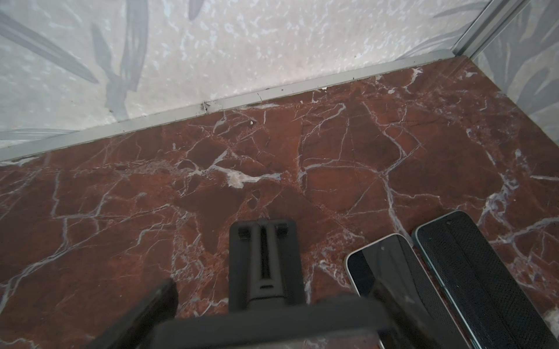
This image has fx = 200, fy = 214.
camera depth of the upright black stand @ (263, 259): 15.2 cm
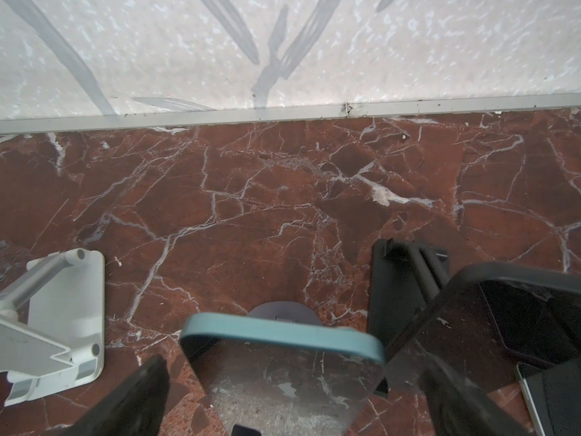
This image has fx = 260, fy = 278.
camera depth of the phone stand @ (394, 295): 23.3 cm
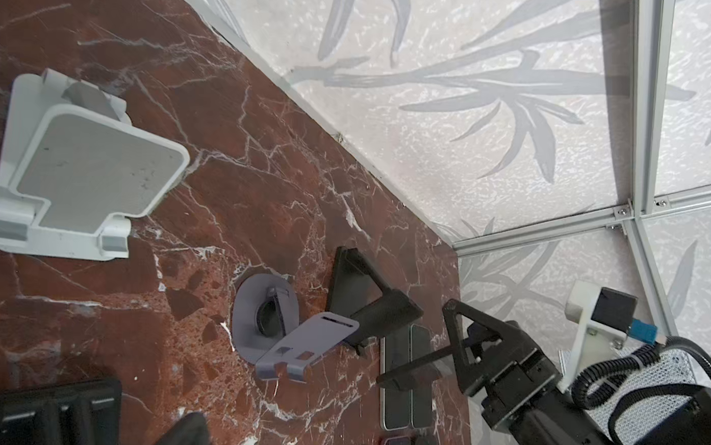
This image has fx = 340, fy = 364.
camera depth of the spot at (524, 320): 75.6 cm
